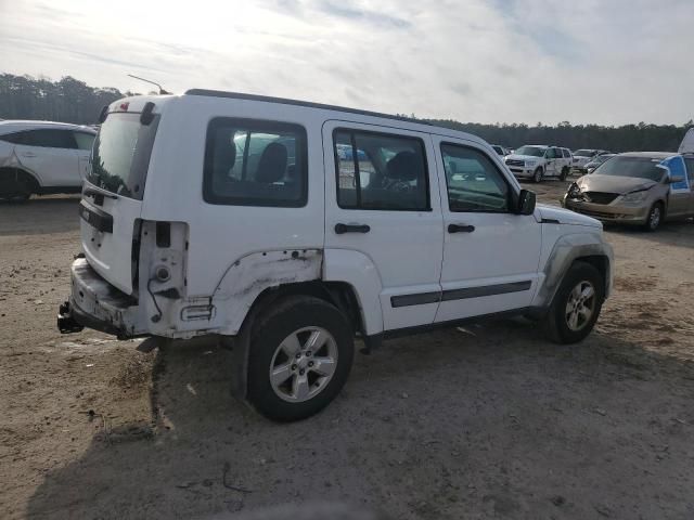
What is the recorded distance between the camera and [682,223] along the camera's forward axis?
14867 millimetres

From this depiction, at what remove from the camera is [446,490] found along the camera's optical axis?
2879mm

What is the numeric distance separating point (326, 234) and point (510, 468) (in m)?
1.77

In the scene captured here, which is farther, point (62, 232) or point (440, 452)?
point (62, 232)

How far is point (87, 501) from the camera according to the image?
2.64m

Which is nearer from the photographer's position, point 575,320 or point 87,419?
point 87,419

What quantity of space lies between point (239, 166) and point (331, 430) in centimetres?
176

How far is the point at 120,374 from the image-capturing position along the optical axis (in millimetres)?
4004

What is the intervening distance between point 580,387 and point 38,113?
132 ft

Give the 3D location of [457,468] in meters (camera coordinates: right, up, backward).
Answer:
(0.64, -1.21, -3.08)

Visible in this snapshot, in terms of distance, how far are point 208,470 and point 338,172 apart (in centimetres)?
195

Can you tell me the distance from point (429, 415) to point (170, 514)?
1.81 metres

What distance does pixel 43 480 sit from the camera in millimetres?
2781

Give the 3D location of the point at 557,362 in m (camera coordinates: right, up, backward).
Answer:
(1.89, -0.92, -4.75)

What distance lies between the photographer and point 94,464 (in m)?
2.94

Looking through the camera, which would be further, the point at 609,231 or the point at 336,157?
the point at 609,231

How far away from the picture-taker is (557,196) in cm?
1992

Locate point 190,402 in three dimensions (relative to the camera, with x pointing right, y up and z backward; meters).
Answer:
(-1.08, -0.98, -3.66)

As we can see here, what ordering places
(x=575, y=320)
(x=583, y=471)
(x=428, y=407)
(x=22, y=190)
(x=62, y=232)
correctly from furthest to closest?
1. (x=22, y=190)
2. (x=62, y=232)
3. (x=575, y=320)
4. (x=428, y=407)
5. (x=583, y=471)

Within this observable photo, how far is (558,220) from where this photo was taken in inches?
191

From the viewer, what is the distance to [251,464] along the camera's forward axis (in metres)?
3.02

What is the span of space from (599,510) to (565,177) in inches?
1132

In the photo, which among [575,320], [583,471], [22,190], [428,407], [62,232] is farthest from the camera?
[22,190]
